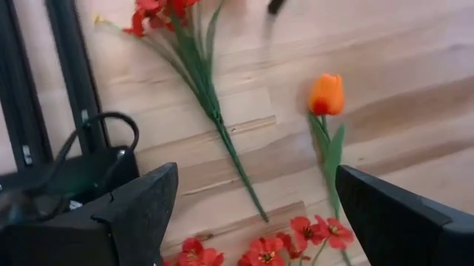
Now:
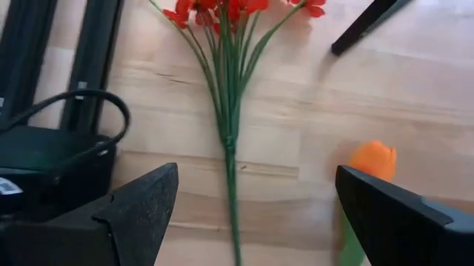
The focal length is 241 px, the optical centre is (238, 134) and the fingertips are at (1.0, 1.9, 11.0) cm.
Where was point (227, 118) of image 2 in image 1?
[206, 97]
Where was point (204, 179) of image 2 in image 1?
[207, 149]
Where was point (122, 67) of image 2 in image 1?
[108, 87]
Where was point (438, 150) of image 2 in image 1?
[374, 62]
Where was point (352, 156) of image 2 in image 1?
[311, 91]
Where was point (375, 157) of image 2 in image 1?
[326, 87]
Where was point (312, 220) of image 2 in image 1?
[297, 149]
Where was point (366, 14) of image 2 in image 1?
out of view
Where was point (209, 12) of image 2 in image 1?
[158, 16]
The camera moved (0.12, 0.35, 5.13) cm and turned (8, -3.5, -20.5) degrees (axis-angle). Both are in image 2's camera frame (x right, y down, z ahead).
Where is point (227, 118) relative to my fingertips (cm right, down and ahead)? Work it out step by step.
Match in image 1: (206, 97)
Lens distortion: small
With the camera's turn undone = (206, 97) rotated by (-8, 3.5, 20.5) degrees = (230, 124)
Parallax in y = 124 - 118 = 6 px, too small to triangulate
Depth ≈ 21.0 cm
Right of the camera = (x - centre x) * depth / focal length = (227 - 238) * 21.0 / 241 = -1.0 cm
Down from the camera = (y - centre y) * depth / focal length = (118 - 134) * 21.0 / 241 = -1.4 cm
From the fingertips = (right, down, depth) - fingertips = (-1.0, -1.4, 21.0) - (1.0, 1.9, 11.0) = (-2.0, -3.3, 10.0) cm
Is that point where the fingertips would close? no
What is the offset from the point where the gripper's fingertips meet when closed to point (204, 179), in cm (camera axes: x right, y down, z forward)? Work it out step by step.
Match in image 1: (207, 149)
Lens distortion: small
With the camera's turn undone = (207, 149) rotated by (-8, 3.5, 20.5) degrees = (212, 173)
Parallax in x = 212 - 204 = 8 px, too small to triangulate
Depth ≈ 20.4 cm
Right of the camera = (x - centre x) * depth / focal length = (204 - 238) * 20.4 / 241 = -2.9 cm
Down from the camera = (y - centre y) * depth / focal length = (179 - 134) * 20.4 / 241 = 3.8 cm
From the fingertips = (right, down, depth) - fingertips = (-2.9, 3.8, 20.4) - (1.0, 1.9, 11.0) = (-3.9, 1.9, 9.4) cm
Is that point where the fingertips would close? no
